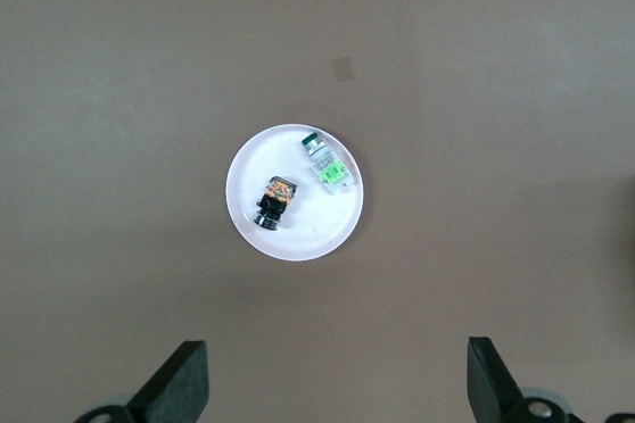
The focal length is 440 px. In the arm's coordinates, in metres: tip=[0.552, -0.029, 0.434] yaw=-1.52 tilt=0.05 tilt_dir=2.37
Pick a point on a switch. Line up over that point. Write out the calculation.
Switch: pixel (273, 204)
Spot straight below the gripper: (372, 188)
Error right in the picture ~ -0.129 m
Error up in the picture ~ -0.015 m
Picture right, in the arm's axes = (cos(yaw), sin(yaw)) = (cos(-1.52), sin(-1.52)) = (0.051, -0.999)
Picture up, in the arm's axes = (-sin(yaw), cos(yaw)) = (0.999, 0.051)
Move = error right * picture right + error up * picture up = -0.129 * (0.051, -0.999) + (-0.015) * (0.999, 0.051) = (-0.022, 0.128) m
Target = tip + move = (0.552, -0.029) + (-0.022, 0.128) = (0.530, 0.099) m
Distance to move = sqrt((-0.022)**2 + 0.128**2) = 0.130 m
Lined up already (within 0.02 m)? 0.130 >= 0.02, so no
